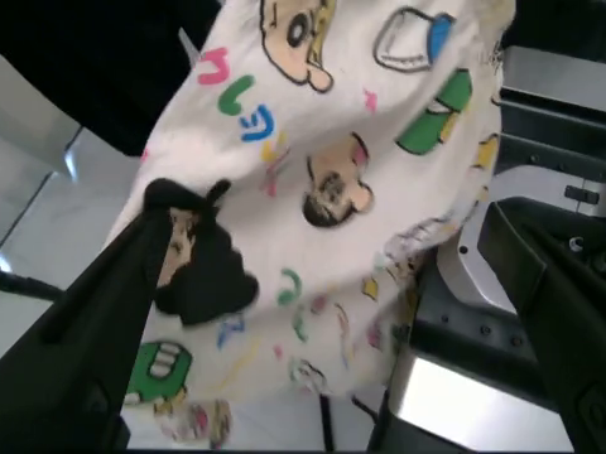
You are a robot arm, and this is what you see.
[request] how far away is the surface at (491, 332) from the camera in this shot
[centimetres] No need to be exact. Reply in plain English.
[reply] The surface at (491, 332) sits 36 cm from the camera.
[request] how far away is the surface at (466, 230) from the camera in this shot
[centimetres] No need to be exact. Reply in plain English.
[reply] The surface at (466, 230) sits 37 cm from the camera.
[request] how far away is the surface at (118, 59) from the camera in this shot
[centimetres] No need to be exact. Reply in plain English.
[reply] The surface at (118, 59) sits 63 cm from the camera.
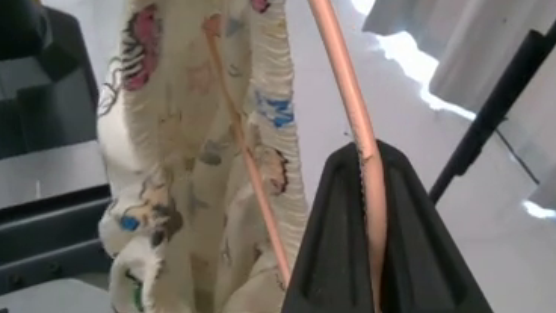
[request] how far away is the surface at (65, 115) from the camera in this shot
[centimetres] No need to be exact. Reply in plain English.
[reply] The surface at (65, 115) sits 45 cm from the camera.
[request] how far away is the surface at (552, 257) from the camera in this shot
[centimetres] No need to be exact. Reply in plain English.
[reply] The surface at (552, 257) sits 140 cm from the camera.
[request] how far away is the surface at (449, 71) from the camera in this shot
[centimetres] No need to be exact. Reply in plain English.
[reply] The surface at (449, 71) sits 173 cm from the camera.
